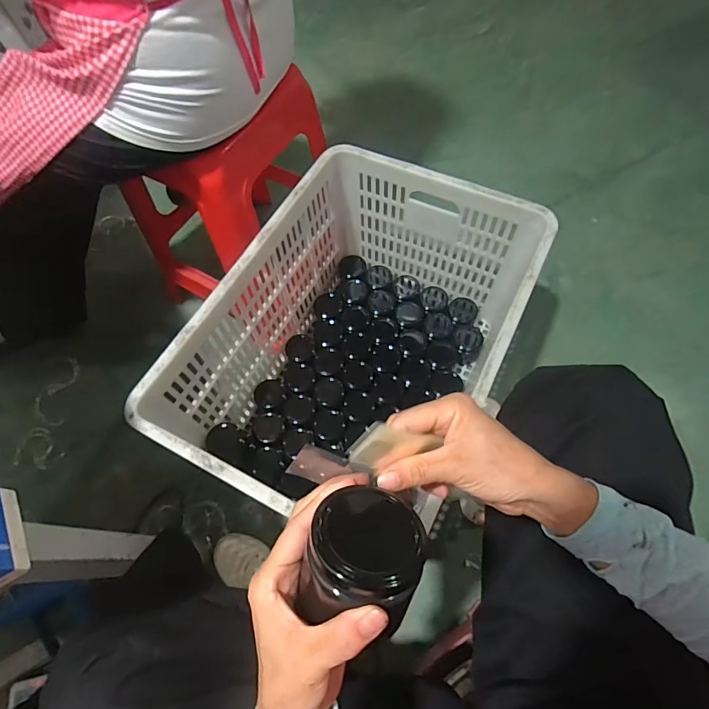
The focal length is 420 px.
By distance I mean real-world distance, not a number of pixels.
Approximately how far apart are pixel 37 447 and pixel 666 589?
1045mm

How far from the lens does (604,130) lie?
3.836ft

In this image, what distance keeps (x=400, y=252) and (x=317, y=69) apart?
2.938ft

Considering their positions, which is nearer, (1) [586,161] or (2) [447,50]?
(1) [586,161]

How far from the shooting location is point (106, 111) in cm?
50.6

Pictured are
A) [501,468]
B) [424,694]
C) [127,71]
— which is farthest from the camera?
[127,71]

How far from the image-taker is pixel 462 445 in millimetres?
271

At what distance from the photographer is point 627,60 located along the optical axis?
1388 millimetres

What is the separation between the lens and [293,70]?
0.675 meters

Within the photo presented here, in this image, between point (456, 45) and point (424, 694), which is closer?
point (424, 694)

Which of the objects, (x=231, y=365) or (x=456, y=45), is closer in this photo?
(x=231, y=365)

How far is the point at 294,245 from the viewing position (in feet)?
2.519

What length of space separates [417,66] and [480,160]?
433mm

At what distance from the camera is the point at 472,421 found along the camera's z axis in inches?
10.82

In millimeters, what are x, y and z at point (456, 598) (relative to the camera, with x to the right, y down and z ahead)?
(182, 437, 745)

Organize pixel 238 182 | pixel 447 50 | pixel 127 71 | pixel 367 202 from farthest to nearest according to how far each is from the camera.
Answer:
pixel 447 50, pixel 367 202, pixel 238 182, pixel 127 71

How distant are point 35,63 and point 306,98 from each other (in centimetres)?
37.8

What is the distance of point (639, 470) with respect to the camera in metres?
0.382

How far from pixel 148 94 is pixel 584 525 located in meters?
0.625

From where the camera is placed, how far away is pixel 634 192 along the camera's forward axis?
110.3 centimetres

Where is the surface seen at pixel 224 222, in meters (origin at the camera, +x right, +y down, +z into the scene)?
(-0.213, -0.216, 0.681)

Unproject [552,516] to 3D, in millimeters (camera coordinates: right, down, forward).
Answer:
(129, 106, 271)

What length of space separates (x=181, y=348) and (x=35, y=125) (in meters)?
0.331
